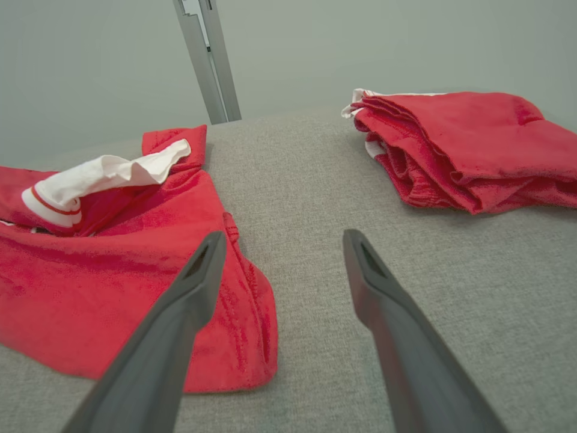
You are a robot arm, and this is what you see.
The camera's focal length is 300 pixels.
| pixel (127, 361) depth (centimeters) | 5.9 |
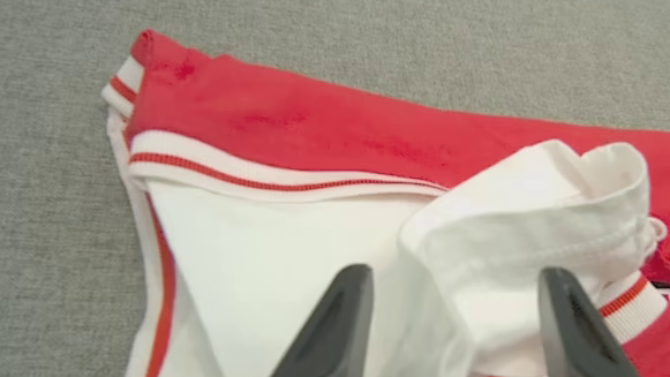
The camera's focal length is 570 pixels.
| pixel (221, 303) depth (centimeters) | 13.9 |
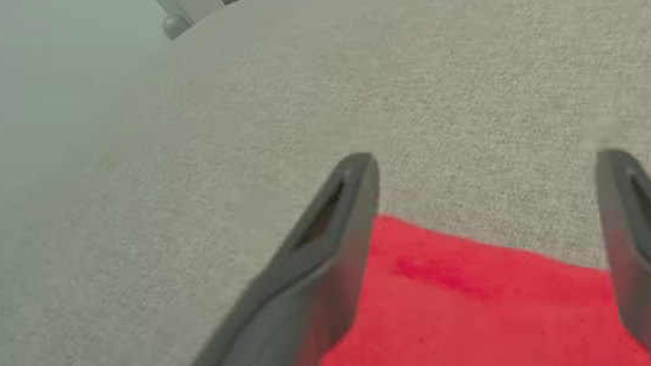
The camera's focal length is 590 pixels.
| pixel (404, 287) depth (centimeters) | 21.1 |
